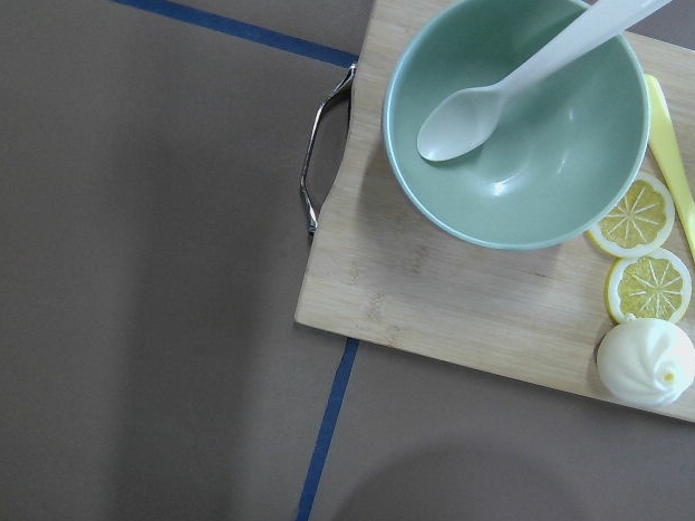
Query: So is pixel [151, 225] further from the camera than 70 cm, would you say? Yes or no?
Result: No.
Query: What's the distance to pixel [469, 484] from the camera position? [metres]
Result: 0.364 m.
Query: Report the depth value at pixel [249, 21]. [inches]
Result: 13.4 in.
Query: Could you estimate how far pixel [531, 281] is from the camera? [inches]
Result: 13.6 in.
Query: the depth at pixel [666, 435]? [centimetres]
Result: 36.3 cm.
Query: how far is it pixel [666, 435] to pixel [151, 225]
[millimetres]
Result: 388 mm.
